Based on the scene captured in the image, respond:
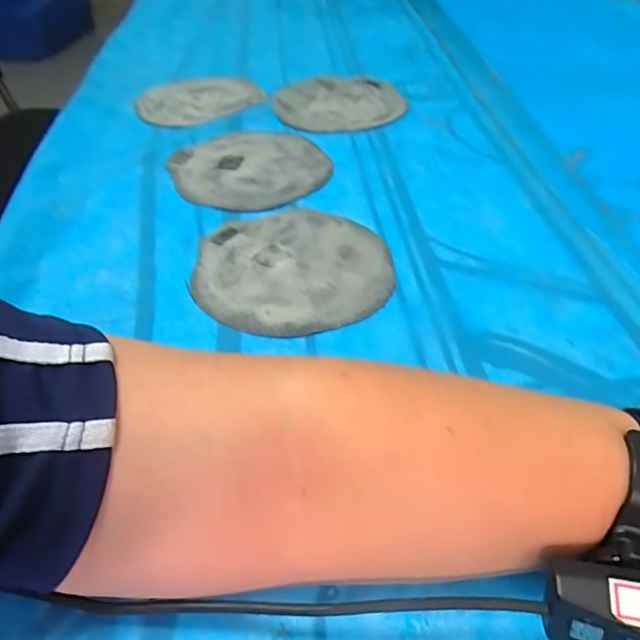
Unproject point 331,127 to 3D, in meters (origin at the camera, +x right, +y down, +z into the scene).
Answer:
(0.013, -0.216, 0.619)

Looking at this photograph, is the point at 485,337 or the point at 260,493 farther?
the point at 485,337

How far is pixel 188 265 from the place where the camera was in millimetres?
427

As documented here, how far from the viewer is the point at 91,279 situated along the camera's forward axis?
1.363ft

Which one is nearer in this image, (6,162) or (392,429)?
(392,429)

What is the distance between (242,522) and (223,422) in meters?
0.041

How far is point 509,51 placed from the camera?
857mm

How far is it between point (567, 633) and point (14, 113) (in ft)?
5.398

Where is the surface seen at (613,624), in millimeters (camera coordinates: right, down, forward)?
(107, 111, 199)

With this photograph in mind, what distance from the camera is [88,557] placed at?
21.8 centimetres

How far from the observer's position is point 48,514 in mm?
212

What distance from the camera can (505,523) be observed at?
8.72 inches

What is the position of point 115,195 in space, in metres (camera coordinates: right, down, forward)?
(-0.182, -0.111, 0.490)

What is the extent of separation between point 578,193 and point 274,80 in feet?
1.496

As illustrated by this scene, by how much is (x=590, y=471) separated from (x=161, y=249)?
0.350 m

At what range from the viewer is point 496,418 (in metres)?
0.228

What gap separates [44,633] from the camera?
0.237m

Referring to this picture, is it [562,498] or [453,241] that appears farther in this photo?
[453,241]

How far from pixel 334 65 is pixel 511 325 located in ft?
1.976

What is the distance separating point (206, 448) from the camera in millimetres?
221

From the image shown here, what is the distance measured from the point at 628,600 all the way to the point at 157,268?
355 mm

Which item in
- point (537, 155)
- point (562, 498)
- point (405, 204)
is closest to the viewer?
point (562, 498)

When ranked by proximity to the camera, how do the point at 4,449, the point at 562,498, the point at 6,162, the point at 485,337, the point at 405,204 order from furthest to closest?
the point at 6,162, the point at 405,204, the point at 485,337, the point at 562,498, the point at 4,449
